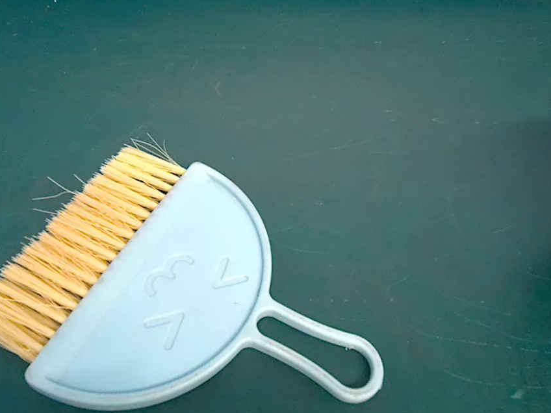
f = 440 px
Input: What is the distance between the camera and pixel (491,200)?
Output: Approx. 0.233m.
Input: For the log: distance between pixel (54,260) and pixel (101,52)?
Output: Approx. 0.151m.
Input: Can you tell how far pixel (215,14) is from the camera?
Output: Approx. 0.319m.
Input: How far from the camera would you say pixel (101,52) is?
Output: Approx. 0.278m.
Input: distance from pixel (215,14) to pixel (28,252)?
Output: Approx. 0.211m.
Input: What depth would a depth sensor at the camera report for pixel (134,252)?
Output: Approx. 0.185m.
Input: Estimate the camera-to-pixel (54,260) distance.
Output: Approx. 0.179m.
